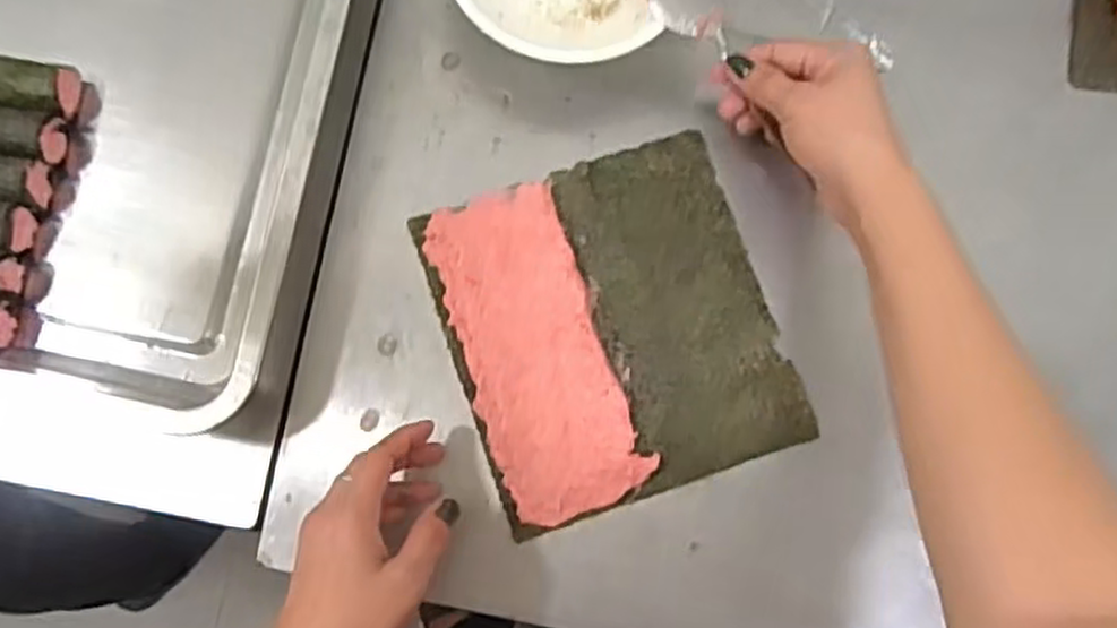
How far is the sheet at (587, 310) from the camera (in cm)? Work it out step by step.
Edges: (559, 173), (670, 491)
True size ~ 19.4 cm
Size in the image = sqrt((670 - 559)**2 + (491 - 173)**2) = 337 px
Focal length ~ 880 px
Distance = focal length * true size / size in the image = 880 * 19.4 / 337 = 50.7 cm
